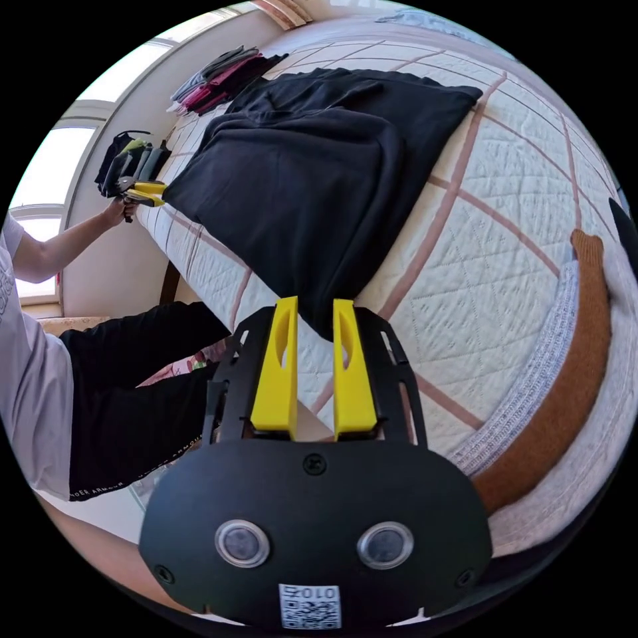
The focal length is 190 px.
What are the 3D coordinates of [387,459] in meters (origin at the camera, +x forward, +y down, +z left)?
(0.045, 0.040, -0.020)

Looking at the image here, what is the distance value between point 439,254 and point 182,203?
48.3cm

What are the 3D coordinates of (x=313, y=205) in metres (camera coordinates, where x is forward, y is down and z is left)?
(0.171, -0.124, 0.007)

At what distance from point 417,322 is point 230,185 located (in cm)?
33.0

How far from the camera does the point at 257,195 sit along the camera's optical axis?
20.6cm

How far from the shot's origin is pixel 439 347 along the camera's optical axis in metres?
0.150

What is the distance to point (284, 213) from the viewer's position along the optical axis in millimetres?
190

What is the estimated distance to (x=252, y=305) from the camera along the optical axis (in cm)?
24.8

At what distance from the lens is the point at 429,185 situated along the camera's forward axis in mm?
141

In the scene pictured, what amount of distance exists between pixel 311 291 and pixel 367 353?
0.118 meters

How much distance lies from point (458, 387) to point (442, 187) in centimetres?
20.3

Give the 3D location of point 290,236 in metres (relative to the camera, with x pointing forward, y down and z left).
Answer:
(0.190, -0.096, 0.032)

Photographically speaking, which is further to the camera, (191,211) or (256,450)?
(191,211)

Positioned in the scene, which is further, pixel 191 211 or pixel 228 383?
pixel 191 211

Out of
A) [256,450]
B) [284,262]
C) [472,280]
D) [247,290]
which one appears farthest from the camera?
[247,290]

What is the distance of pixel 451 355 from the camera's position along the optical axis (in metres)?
0.146

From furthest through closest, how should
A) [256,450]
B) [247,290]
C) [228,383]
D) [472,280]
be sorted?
[247,290]
[472,280]
[228,383]
[256,450]

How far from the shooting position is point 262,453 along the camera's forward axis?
0.152 ft

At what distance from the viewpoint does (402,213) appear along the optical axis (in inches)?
5.93

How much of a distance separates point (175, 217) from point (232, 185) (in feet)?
0.861

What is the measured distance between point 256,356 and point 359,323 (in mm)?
56

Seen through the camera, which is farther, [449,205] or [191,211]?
[191,211]

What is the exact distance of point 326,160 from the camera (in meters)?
0.163
